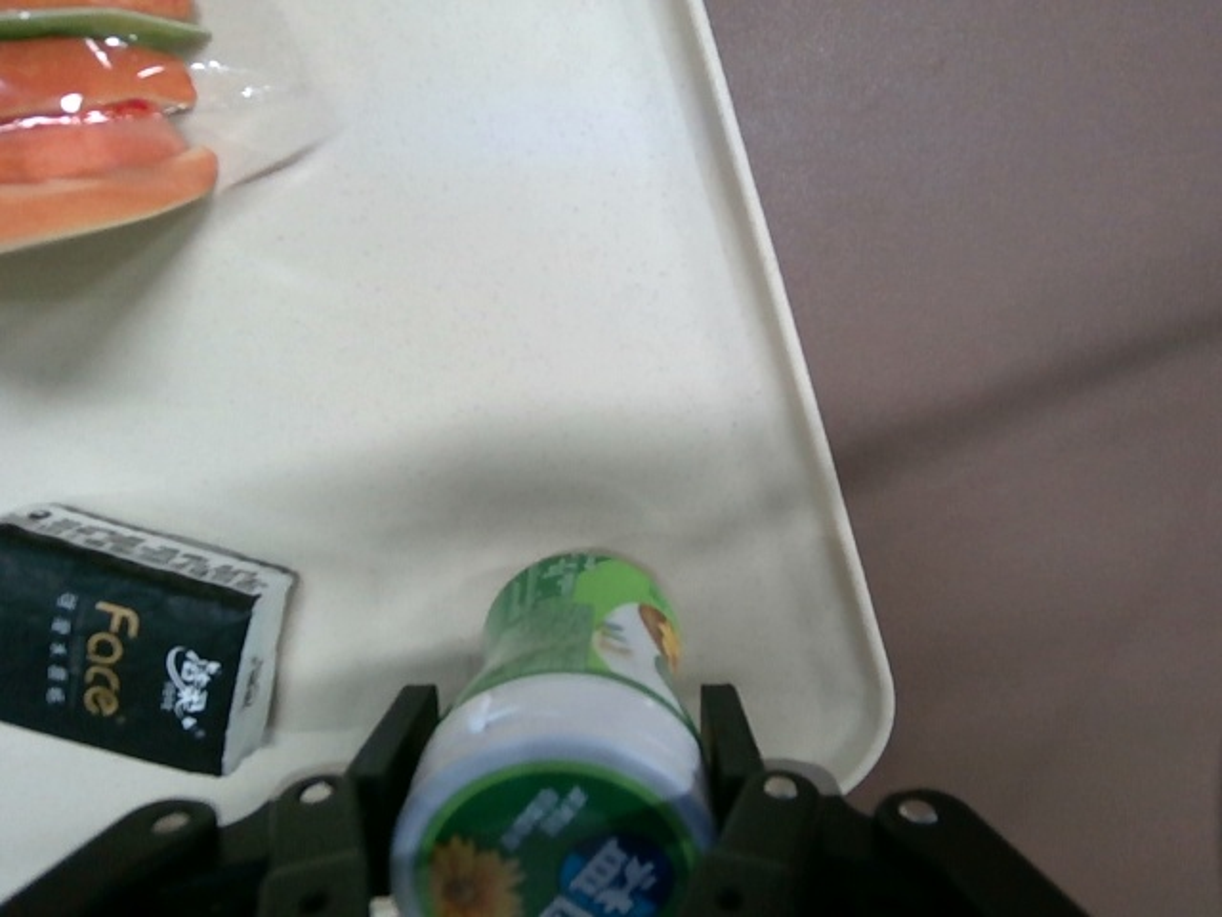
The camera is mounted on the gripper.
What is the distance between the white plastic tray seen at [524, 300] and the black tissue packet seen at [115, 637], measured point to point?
5.2 inches.

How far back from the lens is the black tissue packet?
7.1 inches.

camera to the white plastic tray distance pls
7.4 inches.

